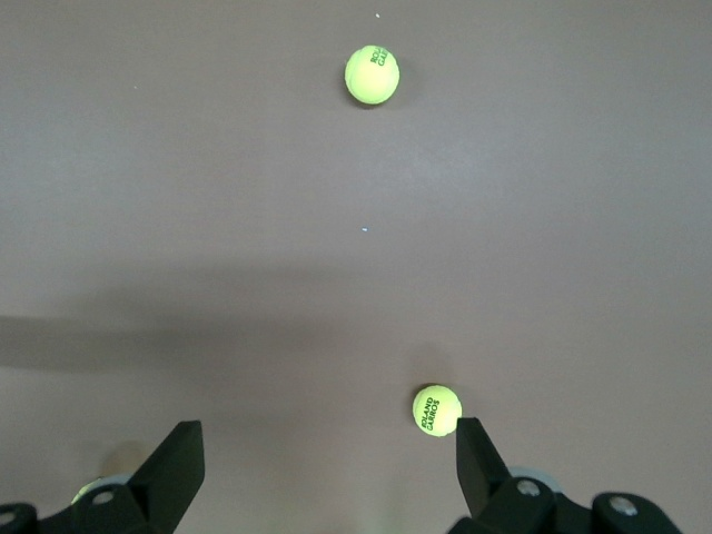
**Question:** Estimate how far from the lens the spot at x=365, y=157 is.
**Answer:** 0.588 m.

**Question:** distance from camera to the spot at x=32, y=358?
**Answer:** 0.633 m.

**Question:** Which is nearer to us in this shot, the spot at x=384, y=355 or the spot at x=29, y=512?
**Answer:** The spot at x=29, y=512.

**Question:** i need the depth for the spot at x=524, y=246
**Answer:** 0.605 m.

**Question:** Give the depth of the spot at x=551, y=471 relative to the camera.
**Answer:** 0.657 m.

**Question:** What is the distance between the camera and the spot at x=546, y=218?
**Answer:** 0.599 m.

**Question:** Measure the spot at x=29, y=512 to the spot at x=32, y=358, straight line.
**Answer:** 0.671 m.

